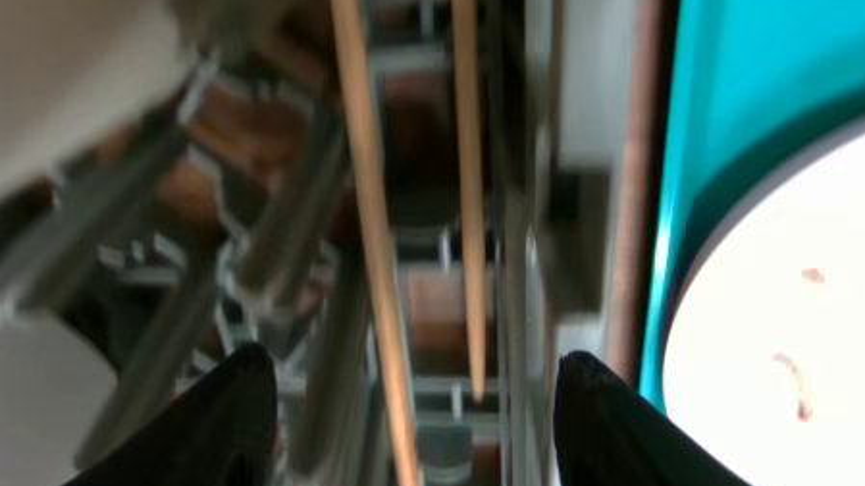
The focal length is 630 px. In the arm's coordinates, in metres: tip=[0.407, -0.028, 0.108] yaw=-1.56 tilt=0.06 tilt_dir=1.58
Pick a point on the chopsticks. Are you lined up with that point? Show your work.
Chopsticks: pixel (355, 95)
Where the gripper would land: (437, 120)
Error right in the picture ≈ -0.020 m
Error up in the picture ≈ 0.015 m
Picture right, in the arm's axes = (cos(yaw), sin(yaw)) = (cos(-1.56), sin(-1.56)) = (0.011, -1.000)
Picture up, in the arm's axes = (-sin(yaw), cos(yaw)) = (1.000, 0.011)
Move = error right * picture right + error up * picture up = -0.020 * (0.011, -1.000) + 0.015 * (1.000, 0.011) = (0.015, 0.020) m
New position = tip + move = (0.407, -0.028) + (0.015, 0.020) = (0.422, -0.008) m
Length of the move = sqrt(0.015^2 + 0.020^2) = 0.025 m
Lined up (within 0.02 m)? 0.025 >= 0.02, so no
